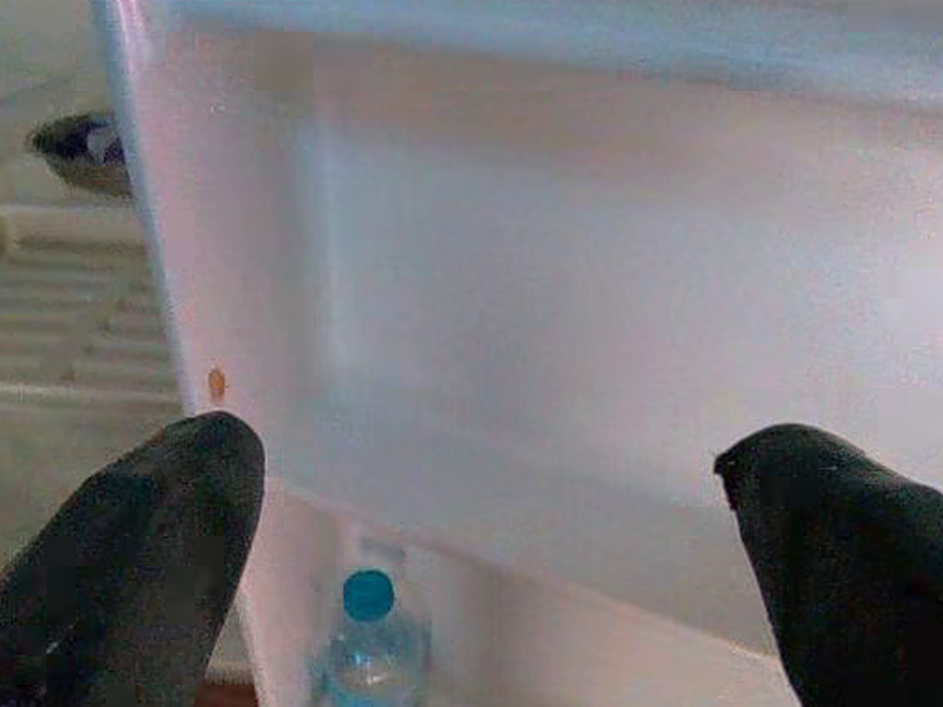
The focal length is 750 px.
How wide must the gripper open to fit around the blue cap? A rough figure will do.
3 centimeters
